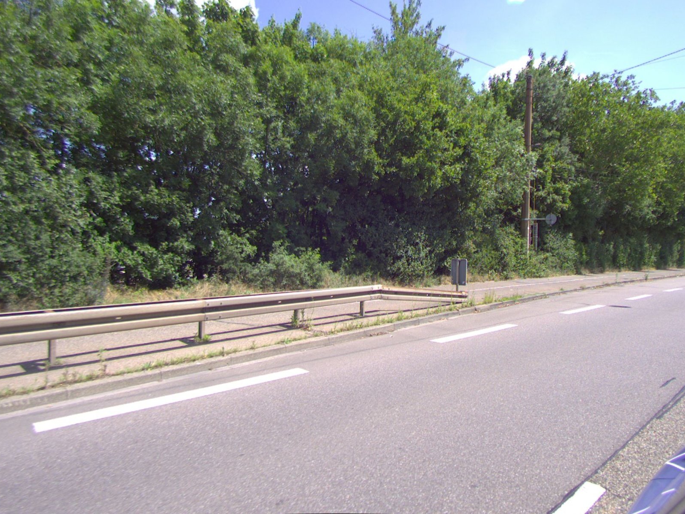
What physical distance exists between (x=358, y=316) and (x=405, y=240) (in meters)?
7.49

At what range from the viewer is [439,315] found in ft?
34.1

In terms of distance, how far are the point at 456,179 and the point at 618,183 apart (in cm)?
2409

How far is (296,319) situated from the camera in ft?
26.5

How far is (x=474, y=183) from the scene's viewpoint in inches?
719

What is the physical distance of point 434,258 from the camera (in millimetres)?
17750

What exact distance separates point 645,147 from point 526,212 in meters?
15.2

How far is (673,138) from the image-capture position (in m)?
39.1

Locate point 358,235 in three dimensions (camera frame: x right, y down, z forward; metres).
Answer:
(0.60, -0.80, 16.46)

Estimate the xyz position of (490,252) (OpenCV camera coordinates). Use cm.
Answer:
(741, -22, 2139)

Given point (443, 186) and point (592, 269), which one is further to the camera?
point (592, 269)

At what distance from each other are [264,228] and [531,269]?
16516mm

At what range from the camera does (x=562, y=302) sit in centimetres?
1387

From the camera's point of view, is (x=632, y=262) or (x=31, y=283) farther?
(x=632, y=262)

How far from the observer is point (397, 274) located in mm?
16521

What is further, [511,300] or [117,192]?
[511,300]

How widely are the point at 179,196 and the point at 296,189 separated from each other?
11.7 feet

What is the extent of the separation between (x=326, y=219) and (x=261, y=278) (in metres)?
3.61

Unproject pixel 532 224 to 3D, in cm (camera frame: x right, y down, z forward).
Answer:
(1306, -216, 2930)

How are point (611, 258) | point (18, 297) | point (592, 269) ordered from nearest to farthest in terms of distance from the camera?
point (18, 297)
point (592, 269)
point (611, 258)

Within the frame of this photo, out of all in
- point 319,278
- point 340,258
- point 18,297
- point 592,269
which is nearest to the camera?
point 18,297

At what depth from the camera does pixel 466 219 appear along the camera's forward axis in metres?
20.4

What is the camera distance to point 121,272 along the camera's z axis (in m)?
10.4
